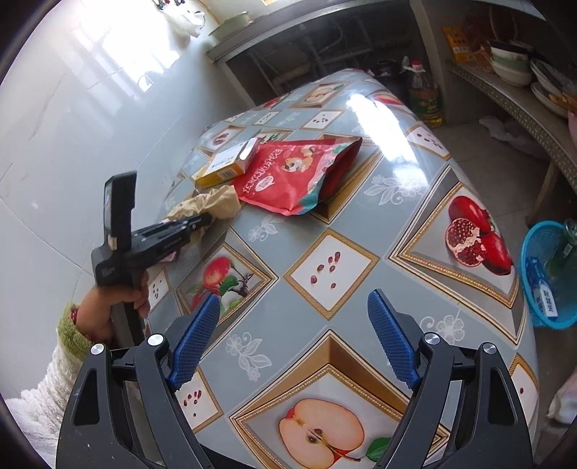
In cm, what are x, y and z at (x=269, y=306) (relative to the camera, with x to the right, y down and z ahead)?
(-2.4, 6.6, 20.2)

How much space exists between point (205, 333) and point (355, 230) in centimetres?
15.6

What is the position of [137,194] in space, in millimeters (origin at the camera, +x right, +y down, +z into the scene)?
(-397, -108, 453)

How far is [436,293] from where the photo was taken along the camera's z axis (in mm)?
132

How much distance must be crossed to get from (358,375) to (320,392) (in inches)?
1.28

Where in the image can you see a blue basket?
(548, 274)

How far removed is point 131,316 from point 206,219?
16.6 cm

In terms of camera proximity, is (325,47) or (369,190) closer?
(369,190)

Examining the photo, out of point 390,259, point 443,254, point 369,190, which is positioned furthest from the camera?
point 369,190

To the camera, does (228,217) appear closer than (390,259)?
No

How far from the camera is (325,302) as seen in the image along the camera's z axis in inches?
7.04

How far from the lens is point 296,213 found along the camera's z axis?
0.763 feet

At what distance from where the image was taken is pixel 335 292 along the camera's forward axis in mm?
180

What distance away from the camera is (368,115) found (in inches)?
11.56

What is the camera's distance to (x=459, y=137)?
0.723 meters

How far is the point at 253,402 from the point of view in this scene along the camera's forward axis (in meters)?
0.152

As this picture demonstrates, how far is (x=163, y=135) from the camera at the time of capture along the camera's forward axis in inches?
21.40

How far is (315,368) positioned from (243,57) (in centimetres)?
152.4
